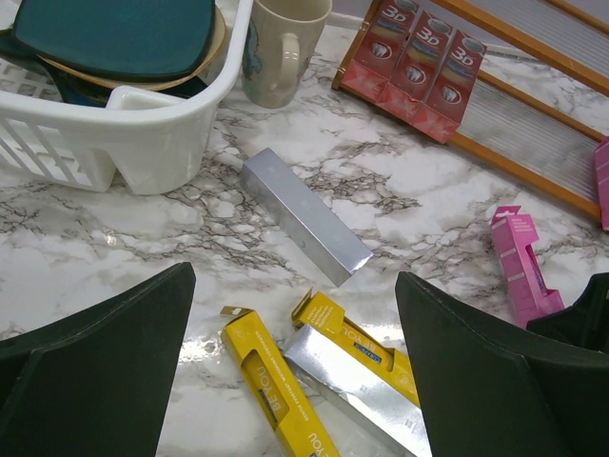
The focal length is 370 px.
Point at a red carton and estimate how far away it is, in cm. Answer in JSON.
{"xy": [371, 67], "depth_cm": 48.7}
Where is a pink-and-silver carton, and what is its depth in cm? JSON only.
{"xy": [515, 233], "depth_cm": 44.0}
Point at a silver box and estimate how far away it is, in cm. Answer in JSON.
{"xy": [299, 211], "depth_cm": 39.7}
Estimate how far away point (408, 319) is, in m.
0.13
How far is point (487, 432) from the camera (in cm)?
7.6
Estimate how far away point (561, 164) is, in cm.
60.3
